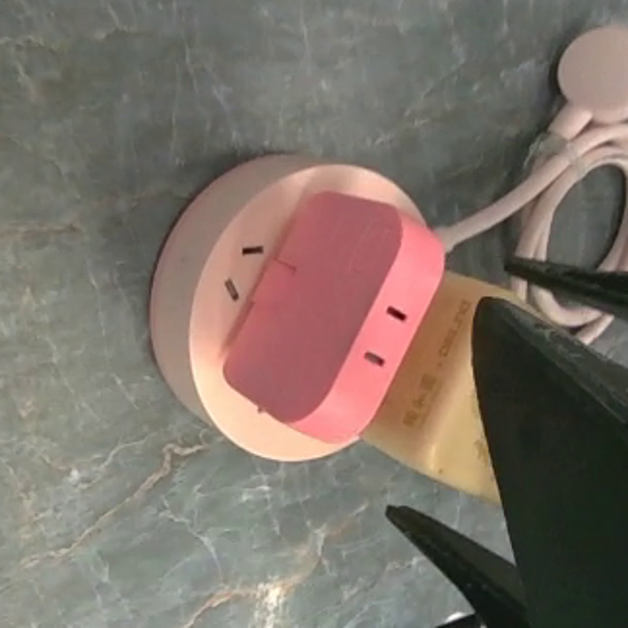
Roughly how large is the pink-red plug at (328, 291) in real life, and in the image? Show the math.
Real span: about 6.3 cm
Opposite edges: (269, 414), (373, 202)
Span in pixels = sqrt((373 - 269)^2 + (414 - 202)^2) = 236 px
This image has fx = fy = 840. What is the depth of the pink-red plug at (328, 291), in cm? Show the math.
Depth = focal length * real span / span in pixels = 840 * 6.3 / 236 = 22.4 cm
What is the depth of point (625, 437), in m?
0.090
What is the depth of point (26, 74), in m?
0.242
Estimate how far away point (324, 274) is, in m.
0.228
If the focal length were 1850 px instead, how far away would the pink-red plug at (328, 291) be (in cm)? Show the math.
Depth = focal length * real span / span in pixels = 1850 * 6.3 / 236 = 49.4 cm
